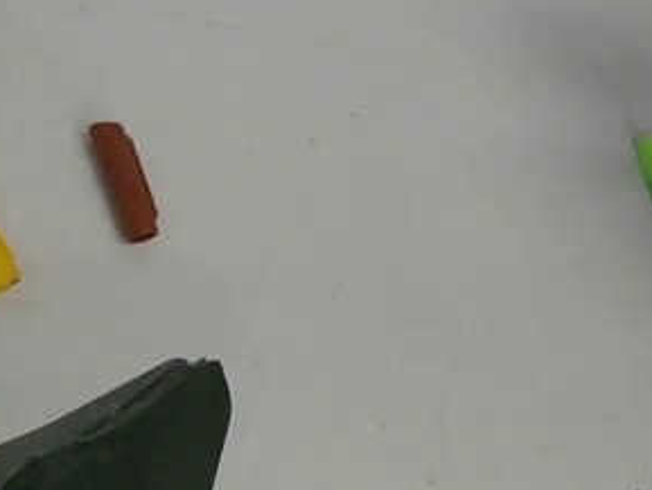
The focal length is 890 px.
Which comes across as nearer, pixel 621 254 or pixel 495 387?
pixel 495 387

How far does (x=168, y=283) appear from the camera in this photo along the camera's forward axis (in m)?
0.32

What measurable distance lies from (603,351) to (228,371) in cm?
18.5

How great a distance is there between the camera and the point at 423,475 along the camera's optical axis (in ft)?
1.08

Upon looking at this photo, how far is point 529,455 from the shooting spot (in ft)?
1.17

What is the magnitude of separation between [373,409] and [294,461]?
0.127 feet

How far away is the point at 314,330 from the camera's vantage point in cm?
33.4

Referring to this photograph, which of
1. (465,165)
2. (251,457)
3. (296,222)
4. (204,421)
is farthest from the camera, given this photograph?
(465,165)

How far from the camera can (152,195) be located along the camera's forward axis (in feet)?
1.07

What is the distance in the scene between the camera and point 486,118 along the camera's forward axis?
0.42m

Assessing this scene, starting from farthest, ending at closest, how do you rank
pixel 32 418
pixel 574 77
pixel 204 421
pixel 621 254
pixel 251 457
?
pixel 574 77 → pixel 621 254 → pixel 251 457 → pixel 32 418 → pixel 204 421

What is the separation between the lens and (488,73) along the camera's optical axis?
1.439ft

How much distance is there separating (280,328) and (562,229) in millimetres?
164

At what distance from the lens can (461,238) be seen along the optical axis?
386mm

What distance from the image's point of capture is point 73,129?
323 mm

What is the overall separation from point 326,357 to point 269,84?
0.380 ft

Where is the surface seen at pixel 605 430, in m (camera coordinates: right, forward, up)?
(0.125, 0.382, -0.083)

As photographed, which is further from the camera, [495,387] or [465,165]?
[465,165]

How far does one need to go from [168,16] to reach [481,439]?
20.6 cm

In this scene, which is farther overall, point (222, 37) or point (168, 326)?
point (222, 37)

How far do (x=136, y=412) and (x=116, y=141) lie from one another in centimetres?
21.2

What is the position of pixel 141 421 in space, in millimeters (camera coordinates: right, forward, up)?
(-24, 120, -23)

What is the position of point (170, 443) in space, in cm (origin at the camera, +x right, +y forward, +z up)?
(-2.2, 13.1, -2.8)
